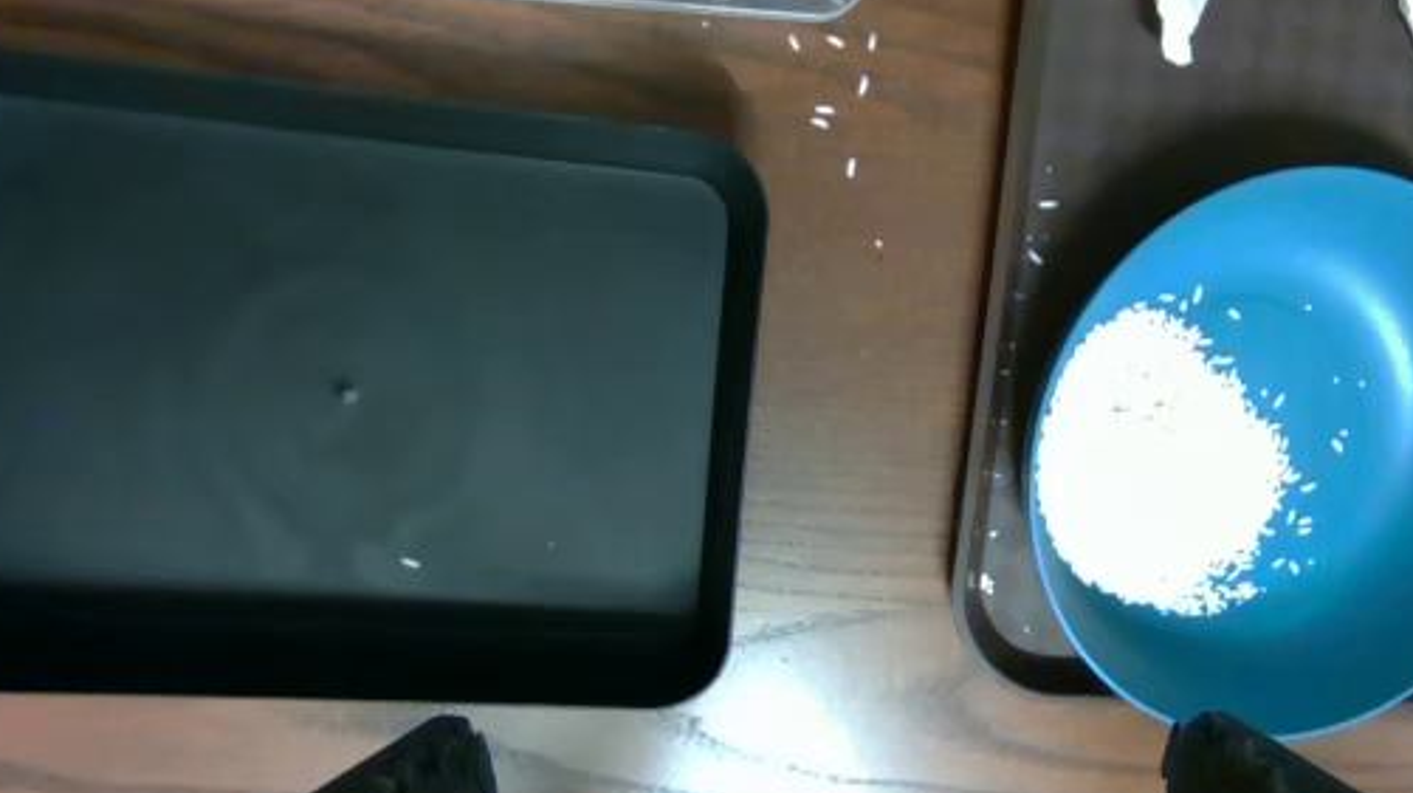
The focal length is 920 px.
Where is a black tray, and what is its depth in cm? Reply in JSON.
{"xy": [337, 331], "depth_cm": 29.9}
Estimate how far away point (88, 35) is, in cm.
27.5
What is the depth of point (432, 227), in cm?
29.8
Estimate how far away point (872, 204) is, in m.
0.32
